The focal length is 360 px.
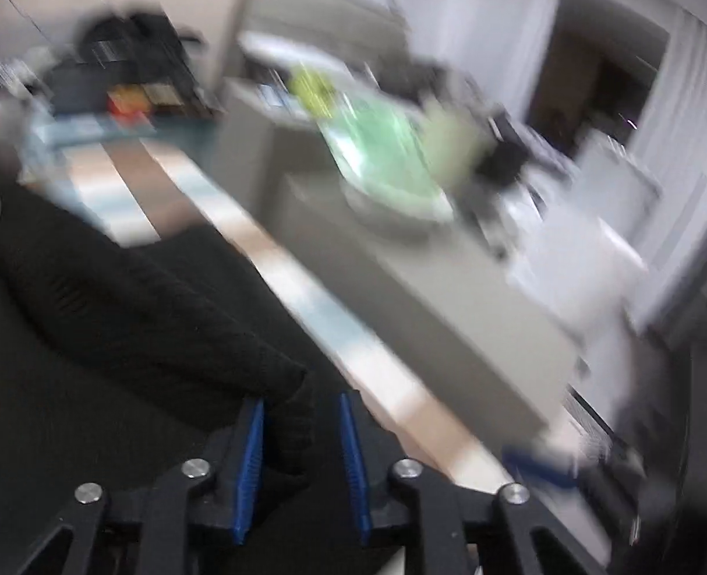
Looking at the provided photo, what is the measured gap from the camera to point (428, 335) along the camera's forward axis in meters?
0.360

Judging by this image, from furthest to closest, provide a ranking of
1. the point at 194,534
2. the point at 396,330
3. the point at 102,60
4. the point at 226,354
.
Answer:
the point at 102,60 → the point at 396,330 → the point at 226,354 → the point at 194,534

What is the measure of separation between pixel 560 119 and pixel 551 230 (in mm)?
4033

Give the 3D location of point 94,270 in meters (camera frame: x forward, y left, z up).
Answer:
(0.174, 0.151, 0.013)

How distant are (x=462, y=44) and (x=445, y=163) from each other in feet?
14.330

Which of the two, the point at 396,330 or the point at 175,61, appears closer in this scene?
the point at 396,330

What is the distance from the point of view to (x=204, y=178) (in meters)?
0.478

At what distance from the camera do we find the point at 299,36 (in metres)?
2.812

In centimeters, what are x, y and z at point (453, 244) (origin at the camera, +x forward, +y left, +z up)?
(46.8, -13.4, 5.8)

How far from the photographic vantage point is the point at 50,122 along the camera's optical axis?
80.1cm

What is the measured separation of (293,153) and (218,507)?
0.840 meters

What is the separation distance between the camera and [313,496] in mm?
198

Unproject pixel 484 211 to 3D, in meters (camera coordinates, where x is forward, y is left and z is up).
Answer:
(0.499, -0.194, 0.112)

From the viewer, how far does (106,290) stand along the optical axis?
0.565 ft

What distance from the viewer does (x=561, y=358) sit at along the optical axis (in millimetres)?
367

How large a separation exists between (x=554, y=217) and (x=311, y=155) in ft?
1.853

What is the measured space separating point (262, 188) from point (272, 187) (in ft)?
0.153

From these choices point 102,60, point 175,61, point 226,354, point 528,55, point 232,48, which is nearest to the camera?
point 226,354

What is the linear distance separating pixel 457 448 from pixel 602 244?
0.314 metres

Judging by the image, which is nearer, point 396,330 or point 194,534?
point 194,534

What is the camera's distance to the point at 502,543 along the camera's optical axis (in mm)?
58

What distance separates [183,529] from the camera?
5.2 cm

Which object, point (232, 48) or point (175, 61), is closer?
point (175, 61)
